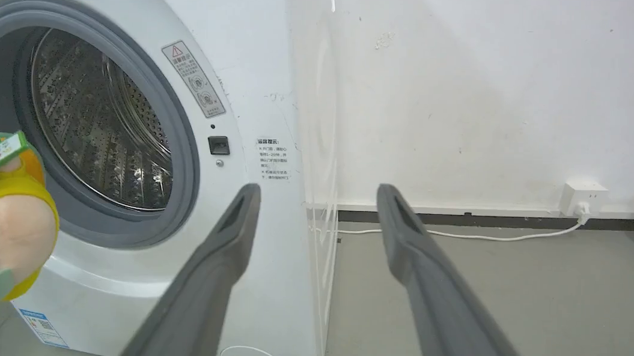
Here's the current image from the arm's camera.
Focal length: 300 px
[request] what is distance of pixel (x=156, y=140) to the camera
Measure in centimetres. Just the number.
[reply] 63.1
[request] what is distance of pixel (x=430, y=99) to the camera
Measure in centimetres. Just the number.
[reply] 77.0
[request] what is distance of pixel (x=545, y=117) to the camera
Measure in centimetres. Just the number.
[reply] 74.8
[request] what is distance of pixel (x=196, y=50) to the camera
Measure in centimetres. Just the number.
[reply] 28.6
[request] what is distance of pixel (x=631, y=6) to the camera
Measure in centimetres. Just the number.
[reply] 61.7
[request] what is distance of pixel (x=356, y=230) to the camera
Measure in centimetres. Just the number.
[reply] 94.2
